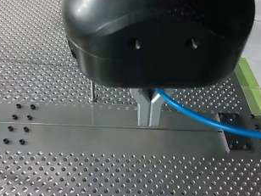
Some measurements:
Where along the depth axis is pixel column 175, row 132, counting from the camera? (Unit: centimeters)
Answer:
55.3 centimeters
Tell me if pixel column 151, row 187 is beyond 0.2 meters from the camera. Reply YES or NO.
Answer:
YES
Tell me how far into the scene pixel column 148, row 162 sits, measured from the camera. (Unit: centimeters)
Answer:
50.2 centimeters
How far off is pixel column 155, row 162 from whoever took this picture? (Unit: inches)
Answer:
19.7 inches
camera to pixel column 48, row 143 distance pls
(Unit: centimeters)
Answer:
50.7 centimeters
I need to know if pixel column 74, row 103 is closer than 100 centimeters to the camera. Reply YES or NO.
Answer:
YES
